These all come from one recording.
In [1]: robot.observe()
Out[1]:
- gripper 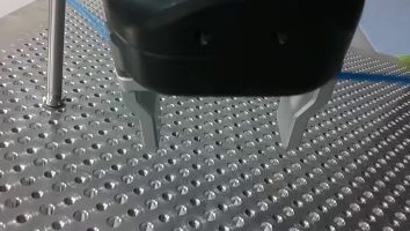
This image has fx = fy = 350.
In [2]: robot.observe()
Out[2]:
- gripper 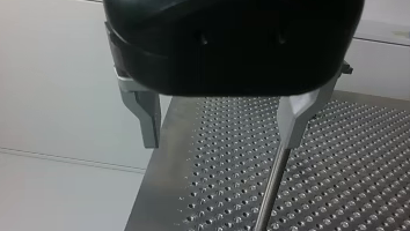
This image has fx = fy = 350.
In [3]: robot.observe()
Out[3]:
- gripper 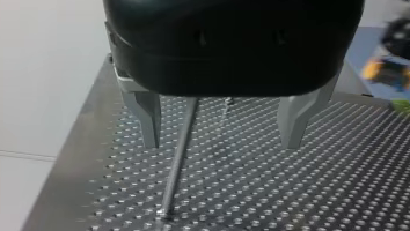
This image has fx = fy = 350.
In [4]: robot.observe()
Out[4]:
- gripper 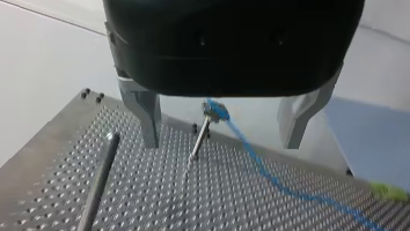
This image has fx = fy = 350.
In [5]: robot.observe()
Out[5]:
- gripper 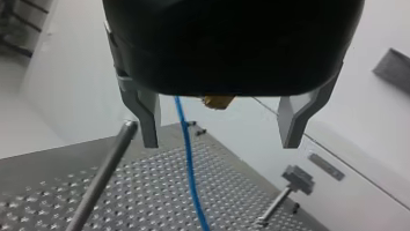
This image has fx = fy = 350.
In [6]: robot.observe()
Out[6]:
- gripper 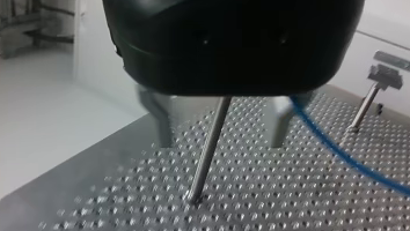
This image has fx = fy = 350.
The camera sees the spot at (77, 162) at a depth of 37 cm.
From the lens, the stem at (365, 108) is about 57 cm away.
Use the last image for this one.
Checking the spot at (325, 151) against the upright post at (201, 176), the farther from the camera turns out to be the spot at (325, 151).
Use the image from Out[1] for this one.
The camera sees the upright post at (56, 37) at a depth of 27 cm.
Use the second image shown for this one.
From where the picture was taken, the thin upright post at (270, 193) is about 33 cm away.
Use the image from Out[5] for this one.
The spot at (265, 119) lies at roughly 119 cm from the camera.
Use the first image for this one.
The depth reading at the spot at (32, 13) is 49 cm.
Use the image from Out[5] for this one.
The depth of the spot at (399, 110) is 124 cm.
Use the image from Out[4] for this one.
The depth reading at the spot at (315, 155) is 131 cm.
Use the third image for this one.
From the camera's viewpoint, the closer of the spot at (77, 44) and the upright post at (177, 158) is the upright post at (177, 158).
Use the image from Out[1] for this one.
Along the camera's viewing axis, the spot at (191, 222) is 23 cm out.
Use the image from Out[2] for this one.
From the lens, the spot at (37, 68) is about 130 cm away.
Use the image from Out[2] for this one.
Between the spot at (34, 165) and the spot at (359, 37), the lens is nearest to the spot at (359, 37).
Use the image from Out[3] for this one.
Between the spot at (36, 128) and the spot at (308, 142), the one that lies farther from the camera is the spot at (36, 128).
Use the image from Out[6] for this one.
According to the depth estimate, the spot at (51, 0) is 195 cm from the camera.
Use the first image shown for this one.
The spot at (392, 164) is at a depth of 36 cm.
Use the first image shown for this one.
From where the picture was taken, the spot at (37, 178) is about 23 cm away.
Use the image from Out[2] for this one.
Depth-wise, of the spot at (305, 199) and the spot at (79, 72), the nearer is the spot at (305, 199).
